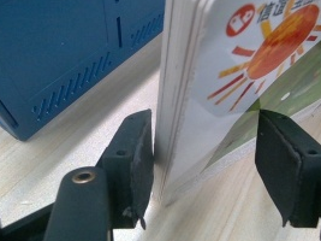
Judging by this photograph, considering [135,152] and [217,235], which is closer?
[135,152]

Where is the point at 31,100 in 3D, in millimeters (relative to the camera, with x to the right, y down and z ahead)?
(-69, -11, 145)

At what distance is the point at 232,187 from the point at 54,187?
10.0cm

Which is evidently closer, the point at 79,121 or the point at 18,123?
the point at 18,123

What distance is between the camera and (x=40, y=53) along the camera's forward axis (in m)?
0.131

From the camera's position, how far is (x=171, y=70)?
0.064 metres

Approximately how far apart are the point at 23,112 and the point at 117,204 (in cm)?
9.8

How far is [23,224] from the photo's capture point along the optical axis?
0.209 ft

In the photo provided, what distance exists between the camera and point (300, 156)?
0.220 feet

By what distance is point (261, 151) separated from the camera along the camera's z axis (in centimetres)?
9.3

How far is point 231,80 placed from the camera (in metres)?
0.069

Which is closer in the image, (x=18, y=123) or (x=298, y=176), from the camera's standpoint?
(x=298, y=176)

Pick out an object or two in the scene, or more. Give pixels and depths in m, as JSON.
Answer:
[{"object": "file holder", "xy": [16, 42], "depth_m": 0.117}]

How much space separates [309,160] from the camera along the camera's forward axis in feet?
0.214

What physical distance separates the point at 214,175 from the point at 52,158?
0.095 meters

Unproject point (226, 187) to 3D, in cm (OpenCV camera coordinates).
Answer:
(3.9, 3.9, 15.1)

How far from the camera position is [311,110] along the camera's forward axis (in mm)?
177

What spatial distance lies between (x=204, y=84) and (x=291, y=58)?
42 millimetres
